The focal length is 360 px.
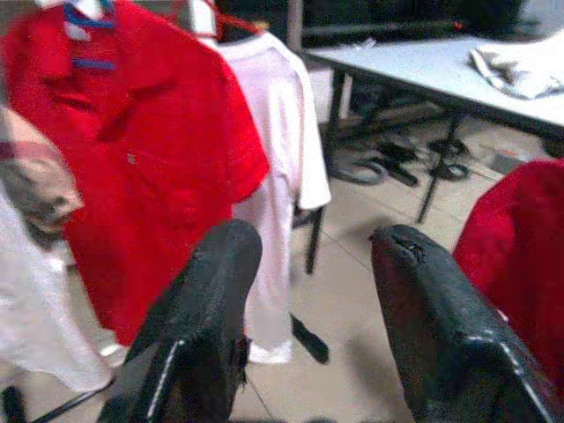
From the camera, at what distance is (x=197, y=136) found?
49.9cm

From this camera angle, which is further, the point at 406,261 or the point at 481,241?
the point at 481,241

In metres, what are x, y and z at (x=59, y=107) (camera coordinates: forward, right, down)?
(0.498, -0.319, -0.151)

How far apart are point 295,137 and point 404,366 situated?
533mm

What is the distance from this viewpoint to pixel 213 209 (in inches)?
21.93

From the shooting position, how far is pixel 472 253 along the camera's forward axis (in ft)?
1.262

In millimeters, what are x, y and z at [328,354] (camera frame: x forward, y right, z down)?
(948, 113, 373)

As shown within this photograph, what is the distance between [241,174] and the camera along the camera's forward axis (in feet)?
1.699

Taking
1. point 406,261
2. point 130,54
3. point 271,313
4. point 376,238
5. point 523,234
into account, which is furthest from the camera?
point 271,313

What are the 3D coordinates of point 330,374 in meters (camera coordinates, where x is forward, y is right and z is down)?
(0.920, 0.116, 0.414)

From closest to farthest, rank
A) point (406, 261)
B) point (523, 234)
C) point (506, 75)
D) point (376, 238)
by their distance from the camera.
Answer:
point (406, 261) < point (376, 238) < point (523, 234) < point (506, 75)

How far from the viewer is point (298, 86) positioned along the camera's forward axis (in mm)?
541

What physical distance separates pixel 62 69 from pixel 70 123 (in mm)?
76

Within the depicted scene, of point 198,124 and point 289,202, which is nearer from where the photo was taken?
point 198,124

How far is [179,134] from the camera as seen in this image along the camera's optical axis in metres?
0.502

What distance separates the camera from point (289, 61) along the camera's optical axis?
52.2 cm

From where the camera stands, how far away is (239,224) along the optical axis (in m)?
0.097

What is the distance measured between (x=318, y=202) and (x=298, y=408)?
1.743ft

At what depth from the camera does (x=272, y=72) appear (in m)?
0.537

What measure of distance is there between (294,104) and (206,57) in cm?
16.1

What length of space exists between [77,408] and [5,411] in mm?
138

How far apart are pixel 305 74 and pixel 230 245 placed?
502 millimetres

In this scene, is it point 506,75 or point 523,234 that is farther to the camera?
point 506,75
